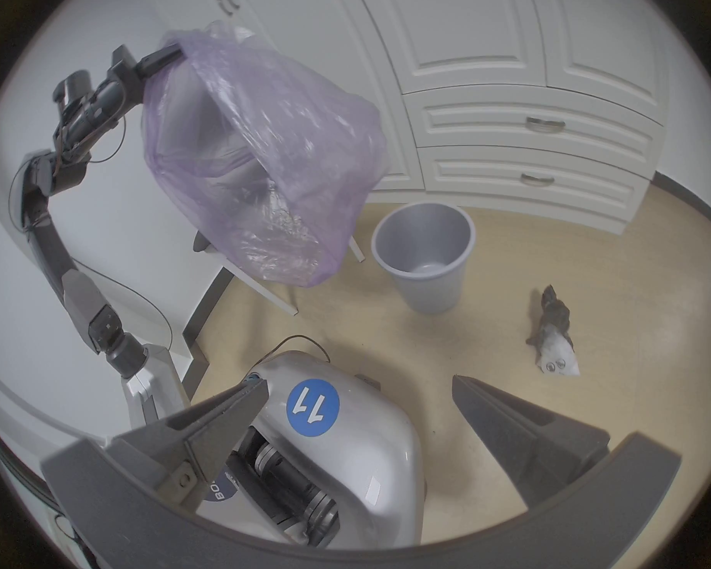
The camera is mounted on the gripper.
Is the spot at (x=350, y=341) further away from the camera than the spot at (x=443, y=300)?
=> Yes.
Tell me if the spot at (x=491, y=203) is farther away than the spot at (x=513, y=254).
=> Yes.
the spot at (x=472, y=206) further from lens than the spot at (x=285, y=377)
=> Yes.
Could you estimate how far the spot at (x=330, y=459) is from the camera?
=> Maybe 0.232m.
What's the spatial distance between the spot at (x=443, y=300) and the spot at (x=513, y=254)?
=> Approximately 0.324m.
